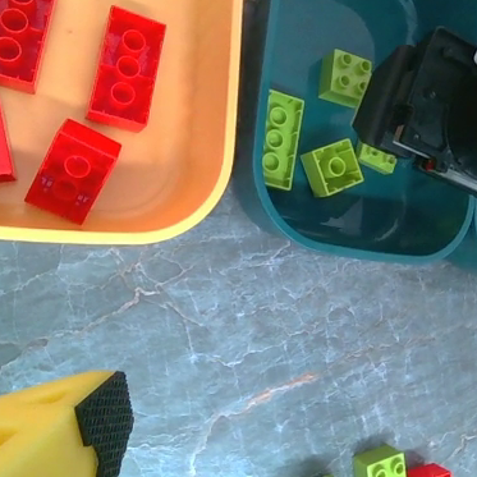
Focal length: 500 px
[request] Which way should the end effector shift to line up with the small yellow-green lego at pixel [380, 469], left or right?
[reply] right
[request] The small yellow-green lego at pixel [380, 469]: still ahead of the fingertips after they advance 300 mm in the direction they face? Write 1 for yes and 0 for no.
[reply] 0
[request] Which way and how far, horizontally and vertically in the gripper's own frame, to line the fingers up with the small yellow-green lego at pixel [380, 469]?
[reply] right 47 mm, down 239 mm
